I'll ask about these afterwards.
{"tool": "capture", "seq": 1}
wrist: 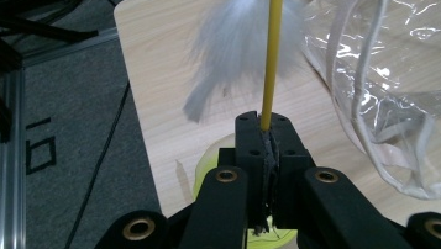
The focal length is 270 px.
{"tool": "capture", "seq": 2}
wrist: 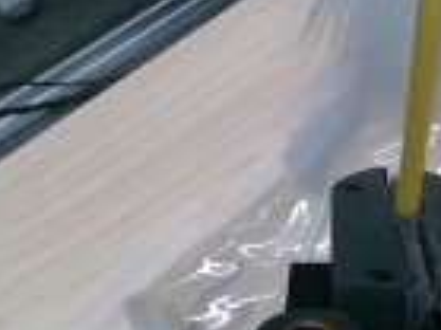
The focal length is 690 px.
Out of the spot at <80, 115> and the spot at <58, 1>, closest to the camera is the spot at <80, 115>.
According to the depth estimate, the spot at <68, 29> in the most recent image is 144.3 centimeters from the camera.
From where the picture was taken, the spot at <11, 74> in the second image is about 141.4 centimeters away.
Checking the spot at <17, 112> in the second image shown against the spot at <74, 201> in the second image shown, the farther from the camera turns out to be the spot at <17, 112> in the second image shown.
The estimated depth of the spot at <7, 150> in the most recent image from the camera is 132.5 centimeters.
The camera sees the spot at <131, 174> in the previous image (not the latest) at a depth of 97.9 centimeters.
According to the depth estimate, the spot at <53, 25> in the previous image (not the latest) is 134.4 centimeters from the camera.
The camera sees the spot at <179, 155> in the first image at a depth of 31.2 centimeters.
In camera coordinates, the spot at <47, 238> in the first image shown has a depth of 92.5 centimeters.
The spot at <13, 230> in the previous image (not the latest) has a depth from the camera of 94.9 centimeters.
